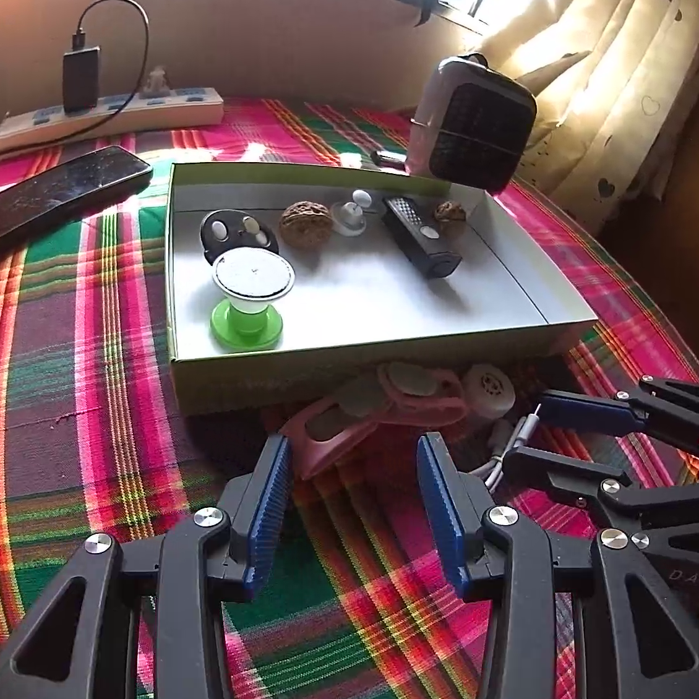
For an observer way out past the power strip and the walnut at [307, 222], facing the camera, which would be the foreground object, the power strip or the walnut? the power strip
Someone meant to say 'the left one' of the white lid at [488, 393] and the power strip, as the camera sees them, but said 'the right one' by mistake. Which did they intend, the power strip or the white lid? the power strip
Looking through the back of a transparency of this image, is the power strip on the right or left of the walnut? right
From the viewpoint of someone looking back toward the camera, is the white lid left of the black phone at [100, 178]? yes
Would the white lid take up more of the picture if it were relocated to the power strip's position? no
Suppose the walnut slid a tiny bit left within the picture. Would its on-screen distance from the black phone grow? no
